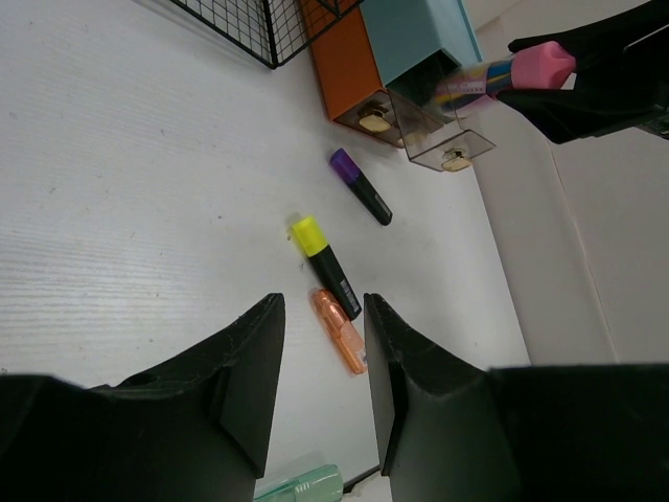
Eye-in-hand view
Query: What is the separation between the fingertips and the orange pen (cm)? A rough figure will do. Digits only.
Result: 22
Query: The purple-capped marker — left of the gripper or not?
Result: nope
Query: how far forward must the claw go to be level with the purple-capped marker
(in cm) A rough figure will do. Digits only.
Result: 28
